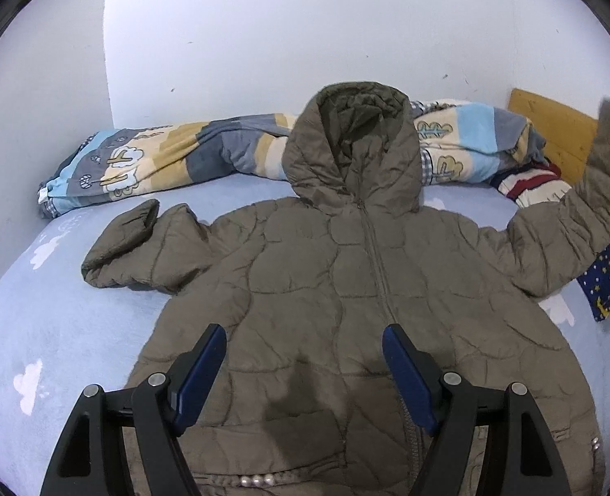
the surface at (x=215, y=146) z distance from camera = 0.54 metres
direct distance the surface at (x=453, y=328)–the rolled quilt @ (x=176, y=150) = 0.64 metres
depth reading for the plain white wall @ (x=266, y=47) = 0.73 metres
farther from lens, the surface at (x=377, y=202) or the surface at (x=250, y=279) = The surface at (x=377, y=202)
the rolled quilt @ (x=176, y=150)/the surface at (x=122, y=223) farther from lens = The rolled quilt @ (x=176, y=150)
the surface at (x=470, y=275) depth estimate = 0.27 metres
the surface at (x=453, y=328) distance from viewpoint = 0.22 metres
